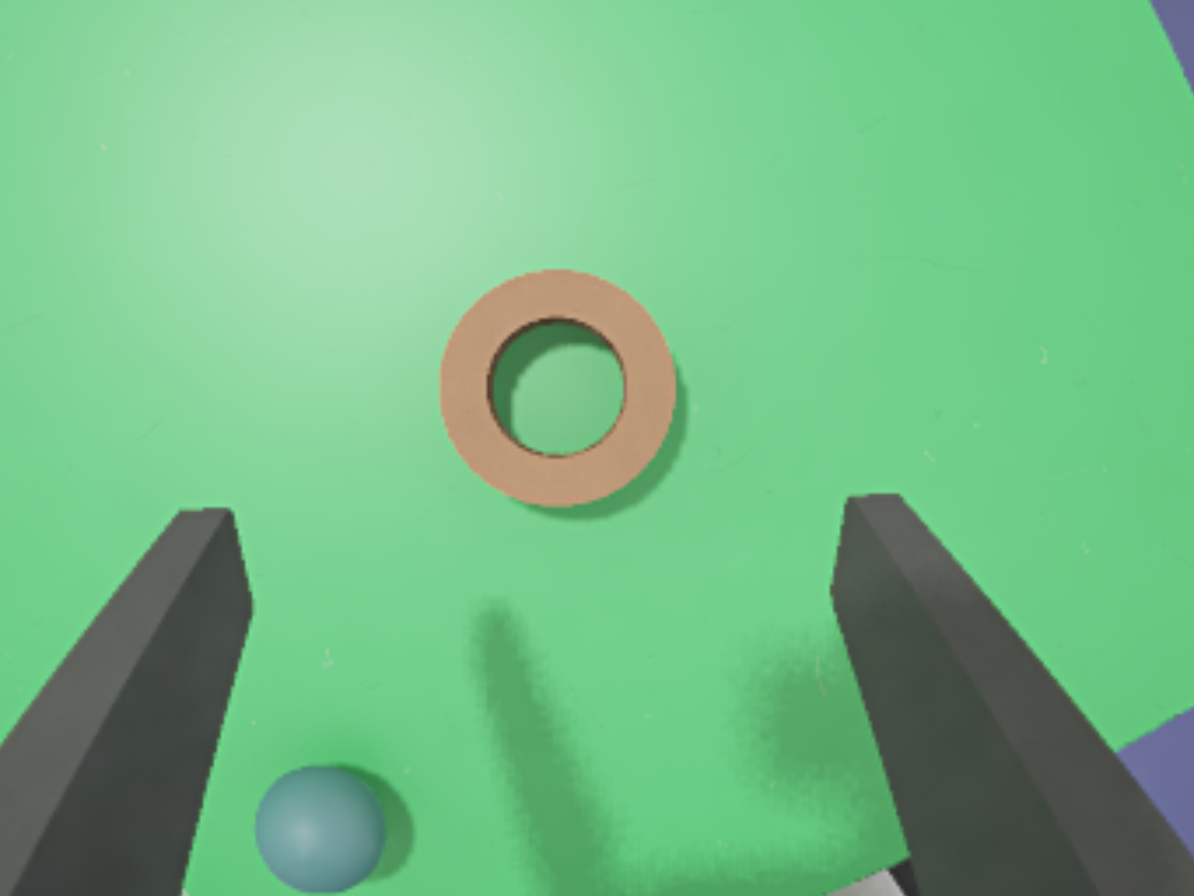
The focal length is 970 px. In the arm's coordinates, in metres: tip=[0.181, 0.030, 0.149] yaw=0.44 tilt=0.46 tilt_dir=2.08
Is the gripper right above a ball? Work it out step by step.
Ball: pixel (320, 831)
Spot straight below the gripper: (554, 494)
Offset right in the image ≈ -0.057 m
Offset up in the image ≈ -0.078 m
Image right, in the arm's axes = (cos(yaw), sin(yaw)) = (cos(0.44), sin(0.44)) = (0.905, 0.426)
Image up, in the arm's axes = (-sin(yaw), cos(yaw)) = (-0.426, 0.905)
Move = offset right · image right + offset up · image up = -0.057 · (0.905, 0.426) + (-0.078) · (-0.426, 0.905) = (-0.018, -0.095) m
New position = tip + move = (0.181, 0.030) + (-0.018, -0.095) = (0.163, -0.065) m
Length of the move = √((-0.018)² + (-0.095)²) = 0.097 m
Lined up (within 0.02 m)? 0.097 ≥ 0.02, so no
